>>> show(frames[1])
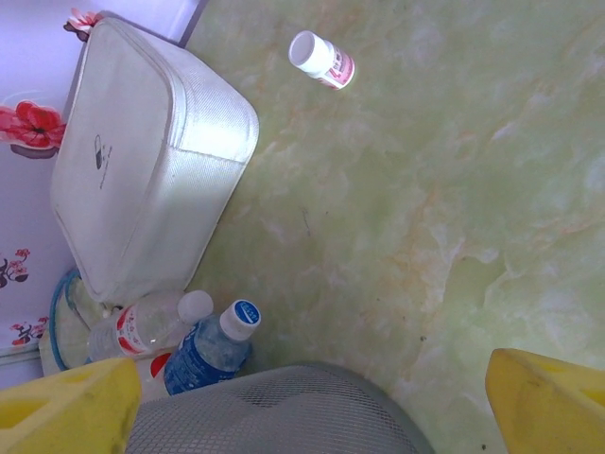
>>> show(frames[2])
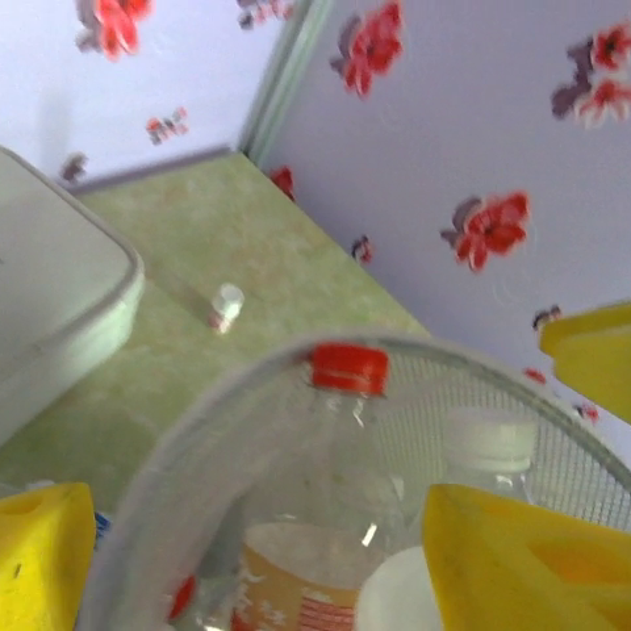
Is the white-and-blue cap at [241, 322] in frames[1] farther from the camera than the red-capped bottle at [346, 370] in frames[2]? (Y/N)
Y

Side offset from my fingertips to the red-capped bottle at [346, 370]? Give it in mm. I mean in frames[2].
34 mm to the right

